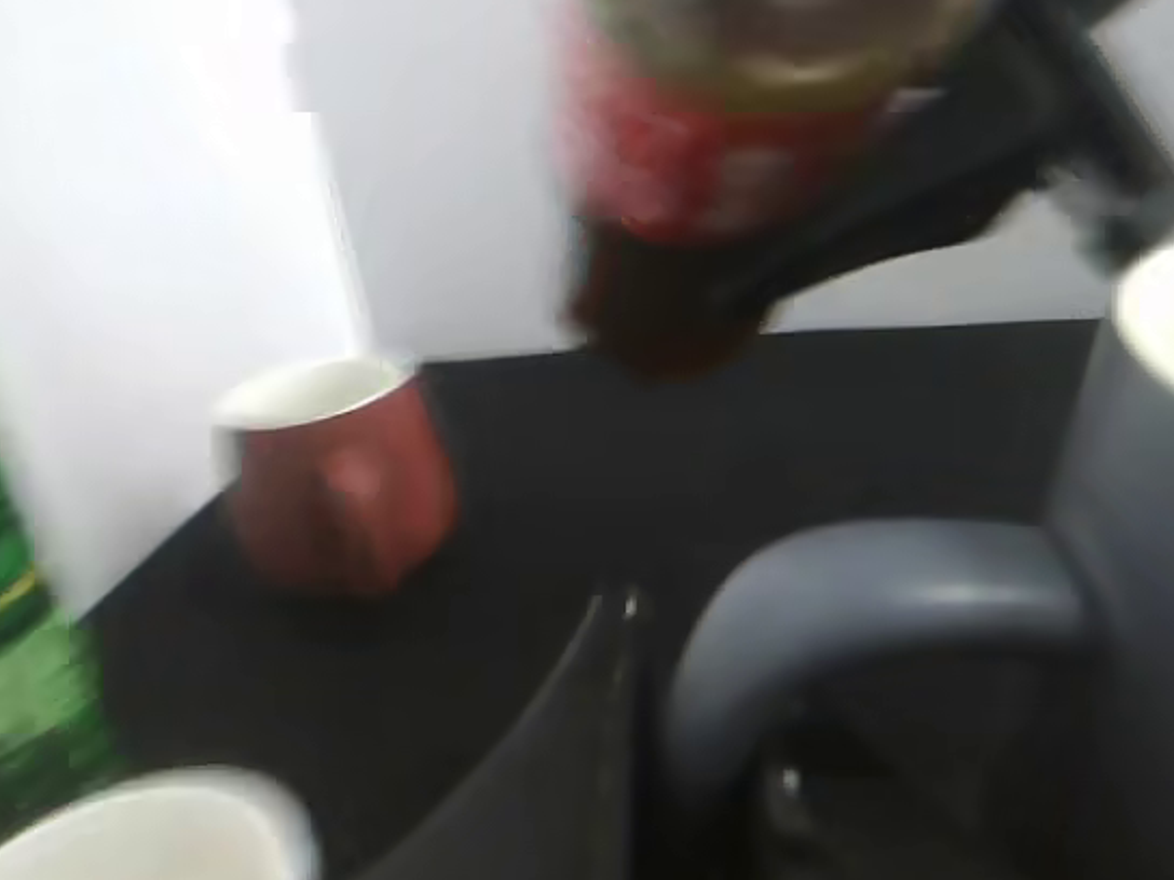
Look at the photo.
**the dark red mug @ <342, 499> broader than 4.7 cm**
Yes

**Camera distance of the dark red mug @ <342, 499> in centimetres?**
41

